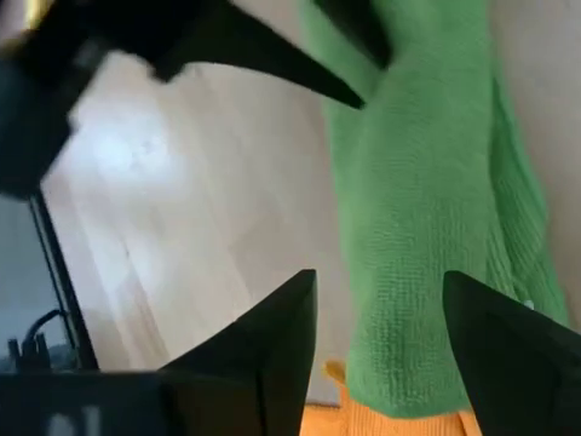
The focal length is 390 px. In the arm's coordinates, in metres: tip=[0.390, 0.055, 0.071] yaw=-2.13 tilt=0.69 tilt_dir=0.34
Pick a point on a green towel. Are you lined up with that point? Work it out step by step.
Green towel: pixel (442, 206)
Going straight down, the gripper lands at: (433, 276)
Gap right in the image ≈ 0.002 m
Gap up in the image ≈ 0.025 m
Image right, in the arm's axes = (cos(yaw), sin(yaw)) = (cos(-2.13), sin(-2.13)) = (-0.531, -0.848)
Image up, in the arm's axes = (-sin(yaw), cos(yaw)) = (0.848, -0.531)
Move = gap right · image right + gap up · image up = 0.002 · (-0.531, -0.848) + 0.025 · (0.848, -0.531) = (0.020, -0.015) m
New position = tip + move = (0.390, 0.055) + (0.020, -0.015) = (0.410, 0.040) m
Length of the move = √(0.020² + (-0.015)²) = 0.025 m
Lined up (within 0.02 m)? 0.025 ≥ 0.02, so no
